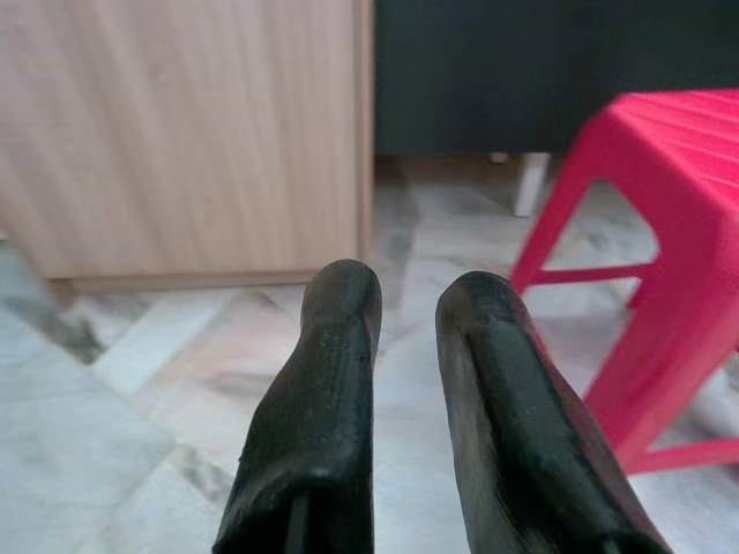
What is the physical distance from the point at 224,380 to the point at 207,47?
0.500 metres

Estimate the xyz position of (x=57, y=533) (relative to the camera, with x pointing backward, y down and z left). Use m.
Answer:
(-0.613, 0.336, 0.415)

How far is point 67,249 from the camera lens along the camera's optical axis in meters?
0.775

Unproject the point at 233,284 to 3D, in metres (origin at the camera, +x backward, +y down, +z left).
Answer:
(-0.902, 0.014, 0.269)

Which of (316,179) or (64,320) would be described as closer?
(316,179)

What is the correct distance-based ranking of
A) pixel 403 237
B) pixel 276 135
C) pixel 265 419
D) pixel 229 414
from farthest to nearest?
pixel 403 237, pixel 229 414, pixel 276 135, pixel 265 419

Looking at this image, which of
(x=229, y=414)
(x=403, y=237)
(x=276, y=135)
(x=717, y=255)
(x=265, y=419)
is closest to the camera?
(x=265, y=419)

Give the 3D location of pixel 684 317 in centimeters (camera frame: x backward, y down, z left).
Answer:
(-40.8, 3.5, -27.1)

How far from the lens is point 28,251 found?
0.773 metres

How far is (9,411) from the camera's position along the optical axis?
0.743 m

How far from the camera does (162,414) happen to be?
2.410ft

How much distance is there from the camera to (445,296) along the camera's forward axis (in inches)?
3.87

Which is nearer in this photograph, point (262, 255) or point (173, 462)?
point (173, 462)

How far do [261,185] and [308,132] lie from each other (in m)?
0.116

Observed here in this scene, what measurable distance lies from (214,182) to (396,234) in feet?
1.523

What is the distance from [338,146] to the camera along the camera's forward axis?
0.660 metres

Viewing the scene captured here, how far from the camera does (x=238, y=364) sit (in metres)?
0.803

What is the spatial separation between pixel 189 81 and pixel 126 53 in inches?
2.93

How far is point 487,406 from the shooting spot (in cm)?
6.3

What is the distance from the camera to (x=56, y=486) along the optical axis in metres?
0.656

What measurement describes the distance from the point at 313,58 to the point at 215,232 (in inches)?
12.94

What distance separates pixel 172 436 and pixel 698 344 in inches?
27.04

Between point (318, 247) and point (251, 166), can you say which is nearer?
point (251, 166)
